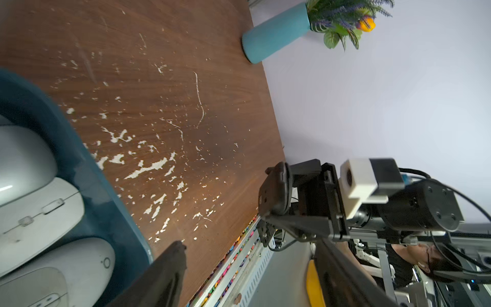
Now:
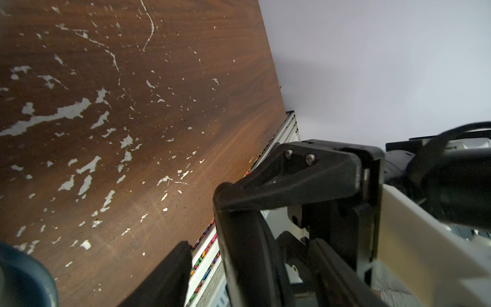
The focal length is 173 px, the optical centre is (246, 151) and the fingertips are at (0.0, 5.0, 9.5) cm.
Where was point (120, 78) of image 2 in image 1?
[183, 145]
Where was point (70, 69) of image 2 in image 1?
[161, 141]
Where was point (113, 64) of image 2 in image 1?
[180, 137]
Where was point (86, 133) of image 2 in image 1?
[162, 178]
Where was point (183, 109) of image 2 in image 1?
[214, 165]
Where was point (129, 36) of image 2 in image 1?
[190, 120]
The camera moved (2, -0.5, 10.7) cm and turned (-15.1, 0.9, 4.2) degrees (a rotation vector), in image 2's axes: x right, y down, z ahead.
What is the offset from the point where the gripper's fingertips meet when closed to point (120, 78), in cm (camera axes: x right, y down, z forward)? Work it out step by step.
In image 1: (183, 145)
Lens distortion: small
Corrected for the turn = (183, 145) rotated by (15.1, -0.9, -4.2) degrees = (175, 103)
Shift in x = 175 - 120 = 55 px
Pixels from centre = 175 - 246 = -71 px
Depth = (focal length · move right - pixels from centre · move ahead) / shift = (173 · 2 - (-71) · 10.7) / 55 = (346 - (-759.7)) / 55 = 1105.7 / 55 = 20.1 cm
Right of the camera ≈ -14.8 cm
Down from the camera ≈ -8.0 cm
From the fingertips = (right, down, depth) - fingertips = (-14.8, -8.0, 20.1) - (0.0, 5.0, 9.5) = (-14.8, -13.0, 10.6) cm
Would closing now pinch that exact spot? no
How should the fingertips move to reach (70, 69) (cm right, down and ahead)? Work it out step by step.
In image 1: (161, 141)
Lens distortion: small
Corrected for the turn = (161, 141) rotated by (15.1, -0.9, -4.2) degrees = (151, 100)
Shift in x = 151 - 70 = 81 px
Pixels from centre = 151 - 246 = -95 px
Depth = (focal length · move right - pixels from centre · move ahead) / shift = (173 · 2 - (-95) · 10.7) / 81 = (346 - (-1016.5)) / 81 = 1362.5 / 81 = 16.8 cm
Right of the camera ≈ -17.3 cm
Down from the camera ≈ -7.5 cm
From the fingertips = (right, down, depth) - fingertips = (-17.3, -7.5, 16.8) - (0.0, 5.0, 9.5) = (-17.3, -12.5, 7.3) cm
Would closing now pinch that exact spot? no
